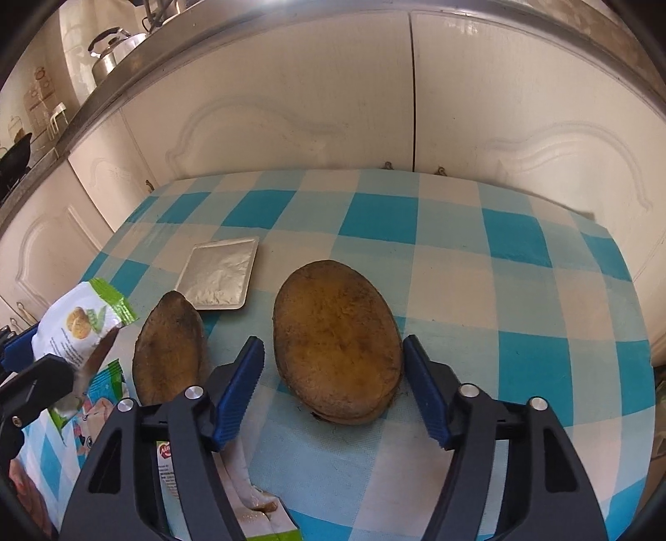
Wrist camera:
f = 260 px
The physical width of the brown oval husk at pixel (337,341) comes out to 2 inches.
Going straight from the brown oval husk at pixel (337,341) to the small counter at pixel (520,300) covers 5 inches.
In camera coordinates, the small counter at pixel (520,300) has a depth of 5 inches.
